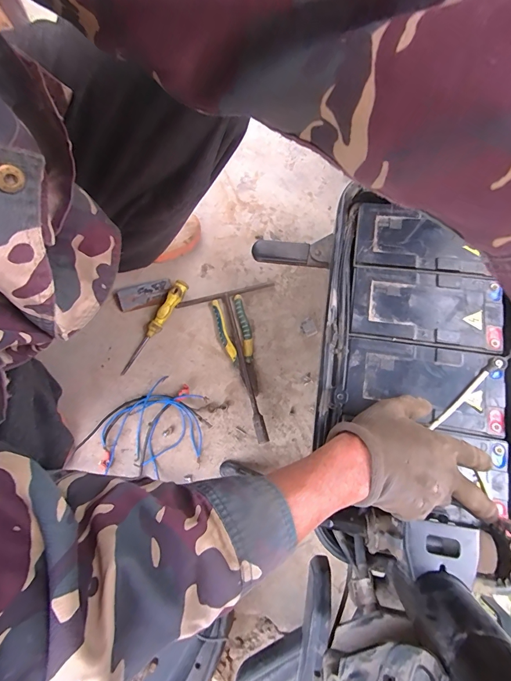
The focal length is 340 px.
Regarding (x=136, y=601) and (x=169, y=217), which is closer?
(x=136, y=601)

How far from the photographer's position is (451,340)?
1.402ft

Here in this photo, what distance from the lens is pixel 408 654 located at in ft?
0.809

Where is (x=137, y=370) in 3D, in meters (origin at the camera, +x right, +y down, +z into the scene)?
(-0.217, 0.055, 0.634)

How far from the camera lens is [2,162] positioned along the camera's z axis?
165 mm

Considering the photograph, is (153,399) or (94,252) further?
(153,399)

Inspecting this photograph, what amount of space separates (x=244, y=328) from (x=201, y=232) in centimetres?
22.1

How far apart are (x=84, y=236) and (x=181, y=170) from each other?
0.122 meters

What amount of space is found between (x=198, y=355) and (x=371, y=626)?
0.463 m

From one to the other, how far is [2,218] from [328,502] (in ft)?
1.002

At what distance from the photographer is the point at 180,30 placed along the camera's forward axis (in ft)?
0.433

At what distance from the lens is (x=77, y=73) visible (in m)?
0.299

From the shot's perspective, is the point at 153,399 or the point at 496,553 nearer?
the point at 496,553

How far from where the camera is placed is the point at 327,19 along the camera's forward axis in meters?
0.116

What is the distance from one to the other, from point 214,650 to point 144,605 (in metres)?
0.363

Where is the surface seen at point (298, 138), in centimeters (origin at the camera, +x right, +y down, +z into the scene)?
(2.3, -10.6, 17.9)

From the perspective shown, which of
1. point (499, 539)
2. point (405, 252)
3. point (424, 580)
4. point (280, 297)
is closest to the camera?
point (424, 580)

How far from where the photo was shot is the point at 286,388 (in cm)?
64.0

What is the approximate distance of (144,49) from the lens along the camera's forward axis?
150 mm

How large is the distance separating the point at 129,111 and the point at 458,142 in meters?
0.314

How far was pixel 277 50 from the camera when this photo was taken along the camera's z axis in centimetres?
12.4

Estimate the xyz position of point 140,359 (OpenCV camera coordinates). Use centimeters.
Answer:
(-21.3, 3.5, 63.7)

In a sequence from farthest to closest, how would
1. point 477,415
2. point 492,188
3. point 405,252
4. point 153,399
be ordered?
point 153,399
point 405,252
point 477,415
point 492,188
